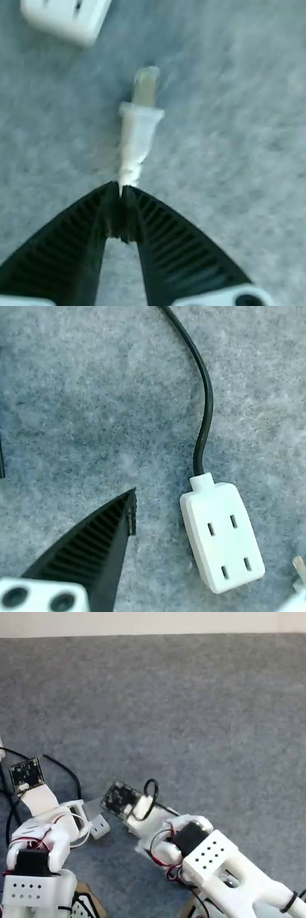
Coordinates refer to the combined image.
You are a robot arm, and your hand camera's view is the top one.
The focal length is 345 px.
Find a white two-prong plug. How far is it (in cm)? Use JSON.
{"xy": [139, 123], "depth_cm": 14.3}
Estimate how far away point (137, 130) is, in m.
0.143
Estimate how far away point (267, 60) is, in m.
0.169
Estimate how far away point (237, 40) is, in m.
0.167
